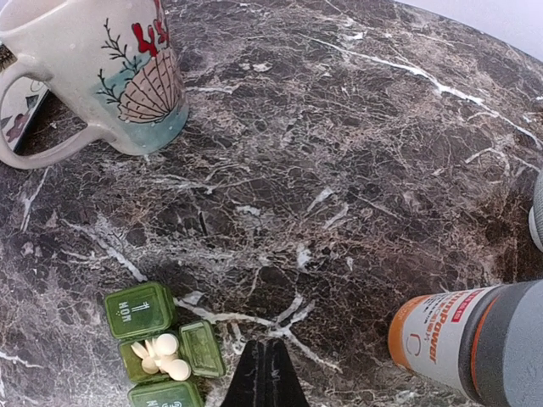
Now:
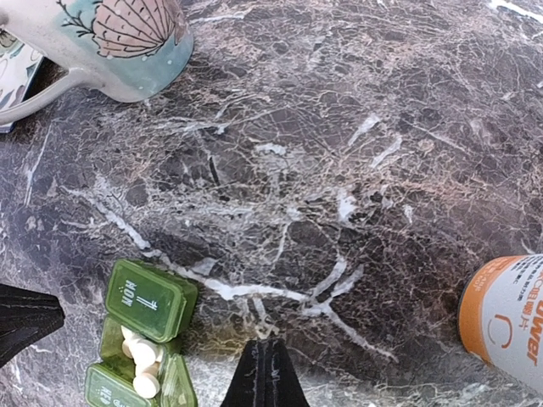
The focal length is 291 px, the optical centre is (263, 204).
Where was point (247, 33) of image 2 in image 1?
[234, 108]
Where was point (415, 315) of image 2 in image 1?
[354, 338]
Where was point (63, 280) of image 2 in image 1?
[60, 302]
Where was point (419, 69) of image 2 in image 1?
[367, 150]
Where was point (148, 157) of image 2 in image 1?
[147, 206]
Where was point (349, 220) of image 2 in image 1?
[305, 267]
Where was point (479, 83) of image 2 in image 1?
[415, 162]
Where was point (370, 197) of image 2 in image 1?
[321, 251]
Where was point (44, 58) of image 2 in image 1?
[49, 94]
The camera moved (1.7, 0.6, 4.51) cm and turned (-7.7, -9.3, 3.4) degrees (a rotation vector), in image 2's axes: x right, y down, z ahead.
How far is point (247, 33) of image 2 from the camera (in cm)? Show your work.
Match in image 1: (234, 108)
Lens distortion: too large to triangulate
Depth ≈ 16.5 cm
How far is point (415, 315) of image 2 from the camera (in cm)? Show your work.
Match in image 1: (354, 338)
Lens distortion: too large to triangulate
Depth ≈ 11.5 cm
